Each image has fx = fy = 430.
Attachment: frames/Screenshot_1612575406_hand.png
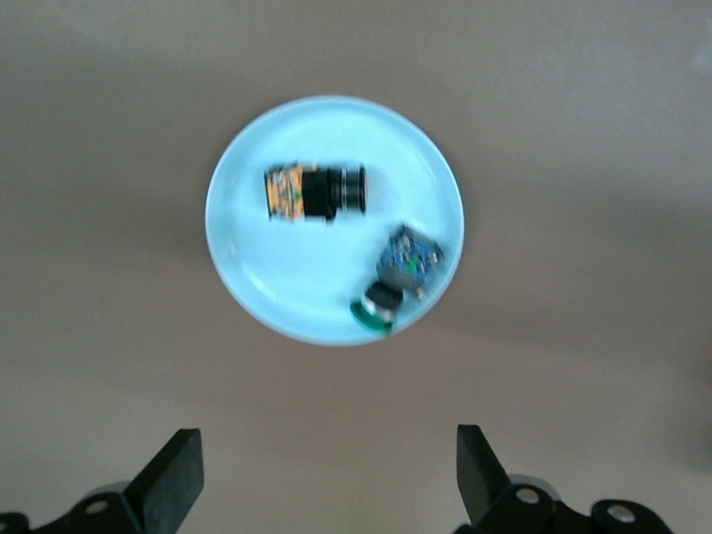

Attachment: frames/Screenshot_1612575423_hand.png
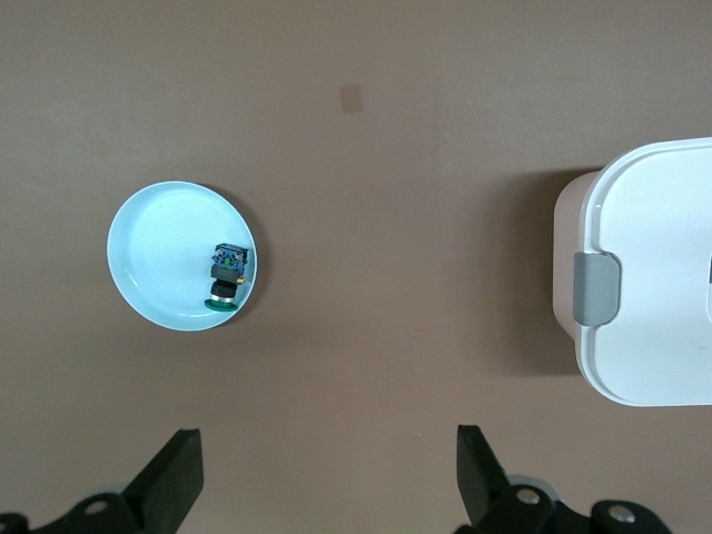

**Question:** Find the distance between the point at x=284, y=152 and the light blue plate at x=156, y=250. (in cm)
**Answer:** Approximately 20.3 centimeters.

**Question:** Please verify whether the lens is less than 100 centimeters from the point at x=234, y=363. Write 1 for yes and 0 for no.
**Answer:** 1

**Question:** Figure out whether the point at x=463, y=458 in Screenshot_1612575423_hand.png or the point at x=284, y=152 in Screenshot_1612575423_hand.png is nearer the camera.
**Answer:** The point at x=463, y=458 in Screenshot_1612575423_hand.png.

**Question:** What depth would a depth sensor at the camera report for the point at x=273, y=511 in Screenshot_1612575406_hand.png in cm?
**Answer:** Approximately 46.1 centimeters.

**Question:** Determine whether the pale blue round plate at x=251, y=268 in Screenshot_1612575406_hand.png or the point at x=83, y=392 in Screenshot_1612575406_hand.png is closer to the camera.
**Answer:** The pale blue round plate at x=251, y=268 in Screenshot_1612575406_hand.png.

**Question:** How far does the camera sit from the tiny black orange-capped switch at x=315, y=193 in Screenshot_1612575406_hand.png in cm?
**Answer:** Approximately 28.7 centimeters.

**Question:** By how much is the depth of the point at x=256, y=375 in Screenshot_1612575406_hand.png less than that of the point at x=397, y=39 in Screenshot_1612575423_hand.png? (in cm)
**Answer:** 8.8 centimeters.

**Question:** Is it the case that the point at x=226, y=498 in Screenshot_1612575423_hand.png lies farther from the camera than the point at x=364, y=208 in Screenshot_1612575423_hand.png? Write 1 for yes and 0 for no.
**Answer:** 1

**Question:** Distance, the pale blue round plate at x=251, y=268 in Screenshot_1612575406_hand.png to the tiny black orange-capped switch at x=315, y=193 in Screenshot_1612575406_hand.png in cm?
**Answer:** Approximately 9.3 centimeters.

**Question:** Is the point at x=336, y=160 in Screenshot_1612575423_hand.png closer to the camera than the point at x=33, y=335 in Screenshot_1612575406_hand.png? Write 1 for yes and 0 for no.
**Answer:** 0

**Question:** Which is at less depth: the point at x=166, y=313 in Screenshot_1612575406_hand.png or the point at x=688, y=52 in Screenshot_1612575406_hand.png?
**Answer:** The point at x=688, y=52 in Screenshot_1612575406_hand.png.

